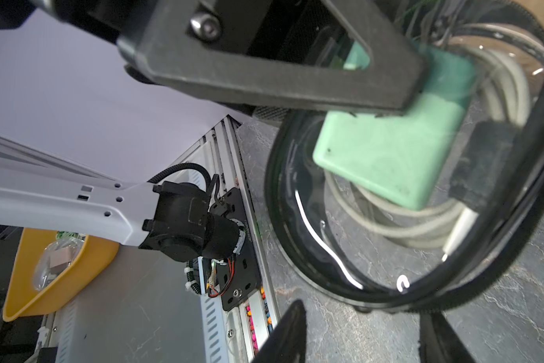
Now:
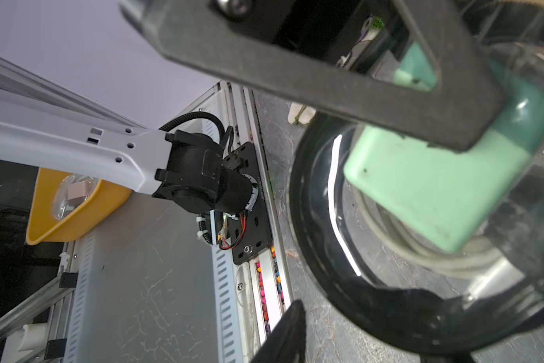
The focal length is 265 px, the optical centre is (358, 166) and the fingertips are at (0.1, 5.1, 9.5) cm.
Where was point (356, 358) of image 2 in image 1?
out of view
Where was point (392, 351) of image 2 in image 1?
out of view
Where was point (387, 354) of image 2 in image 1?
out of view
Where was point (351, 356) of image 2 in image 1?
out of view
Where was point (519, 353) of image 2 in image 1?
[503, 356]
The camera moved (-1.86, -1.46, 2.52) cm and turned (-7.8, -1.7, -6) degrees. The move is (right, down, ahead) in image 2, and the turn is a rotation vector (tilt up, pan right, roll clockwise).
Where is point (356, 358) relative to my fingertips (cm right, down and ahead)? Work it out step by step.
Match in image 1: out of view, so can't triangulate
Depth ≈ 30.0 cm
Right of the camera ≈ -0.2 cm
Down from the camera ≈ 20.3 cm
Offset = (right, down, depth) - fingertips = (-0.2, 20.3, 30.0) - (0.1, 5.1, 9.5) = (-0.3, 15.2, 20.5) cm
Would closing now pinch that exact spot? no
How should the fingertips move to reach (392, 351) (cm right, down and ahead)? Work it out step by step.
Match in image 1: out of view, so can't triangulate
Depth ≈ 28.9 cm
Right of the camera ≈ 3.6 cm
Down from the camera ≈ 18.8 cm
Offset = (right, down, depth) - fingertips = (3.6, 18.8, 28.9) - (0.1, 5.1, 9.5) = (3.5, 13.7, 19.4) cm
Would closing now pinch that exact spot? no
